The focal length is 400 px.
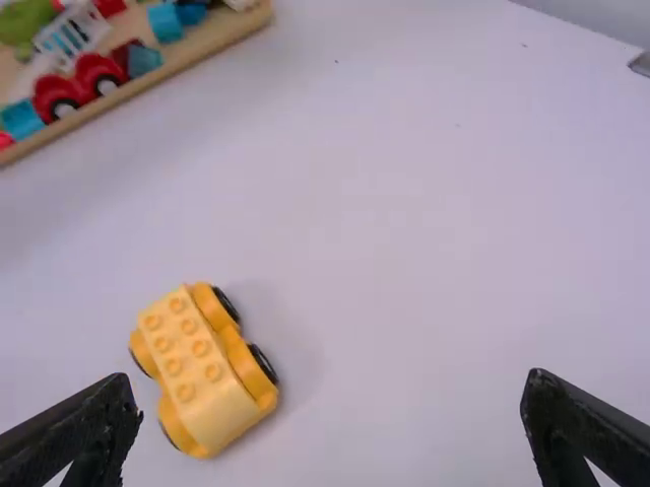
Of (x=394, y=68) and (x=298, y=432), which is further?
(x=394, y=68)

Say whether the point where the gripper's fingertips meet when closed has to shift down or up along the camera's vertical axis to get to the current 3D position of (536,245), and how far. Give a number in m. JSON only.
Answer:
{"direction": "up", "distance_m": 0.037}

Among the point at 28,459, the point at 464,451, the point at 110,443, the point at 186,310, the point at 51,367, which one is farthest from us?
the point at 51,367

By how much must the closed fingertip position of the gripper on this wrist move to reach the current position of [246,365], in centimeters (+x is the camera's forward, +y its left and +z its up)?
(11.1, 4.2, -2.6)

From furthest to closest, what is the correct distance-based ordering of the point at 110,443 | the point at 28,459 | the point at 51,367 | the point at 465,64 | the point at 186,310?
the point at 465,64
the point at 51,367
the point at 186,310
the point at 110,443
the point at 28,459

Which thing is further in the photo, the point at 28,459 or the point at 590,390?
the point at 590,390

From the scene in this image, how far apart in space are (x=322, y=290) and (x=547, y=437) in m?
0.181

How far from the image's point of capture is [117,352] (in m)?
0.259

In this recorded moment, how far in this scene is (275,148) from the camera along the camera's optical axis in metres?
0.340

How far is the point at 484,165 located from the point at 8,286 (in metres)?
0.376

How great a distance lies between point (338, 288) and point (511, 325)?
0.103 meters

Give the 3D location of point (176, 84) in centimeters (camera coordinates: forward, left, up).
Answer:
(42.6, 16.2, 17.6)

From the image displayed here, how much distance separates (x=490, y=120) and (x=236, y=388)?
27.1cm

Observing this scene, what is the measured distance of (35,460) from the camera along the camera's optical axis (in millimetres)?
65

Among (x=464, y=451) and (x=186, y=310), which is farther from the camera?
(x=186, y=310)

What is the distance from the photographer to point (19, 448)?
6.2cm

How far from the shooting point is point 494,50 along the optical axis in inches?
14.27

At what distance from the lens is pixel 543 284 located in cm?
23.3

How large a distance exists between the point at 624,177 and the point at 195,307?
11.30 inches

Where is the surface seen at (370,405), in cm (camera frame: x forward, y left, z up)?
(21.4, -2.4, -8.5)

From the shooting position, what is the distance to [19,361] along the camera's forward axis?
269 mm

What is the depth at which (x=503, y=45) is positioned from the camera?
0.364m

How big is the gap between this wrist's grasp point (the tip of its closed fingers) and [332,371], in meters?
0.137

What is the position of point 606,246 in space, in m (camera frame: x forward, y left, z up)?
(0.239, -0.170, 0.001)

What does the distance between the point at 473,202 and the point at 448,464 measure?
0.165m

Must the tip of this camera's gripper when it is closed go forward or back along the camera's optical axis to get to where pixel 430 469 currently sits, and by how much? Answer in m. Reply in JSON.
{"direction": "forward", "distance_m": 0.098}

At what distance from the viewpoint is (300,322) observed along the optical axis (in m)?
0.248
